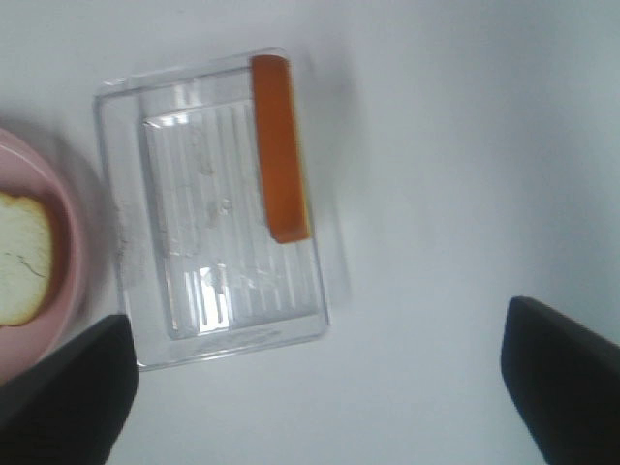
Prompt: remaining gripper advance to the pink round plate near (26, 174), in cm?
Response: 25 cm

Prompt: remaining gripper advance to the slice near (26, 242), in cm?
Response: 22 cm

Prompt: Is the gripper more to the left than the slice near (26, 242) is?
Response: no

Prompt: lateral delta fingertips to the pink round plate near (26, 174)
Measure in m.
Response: left by 0.21 m

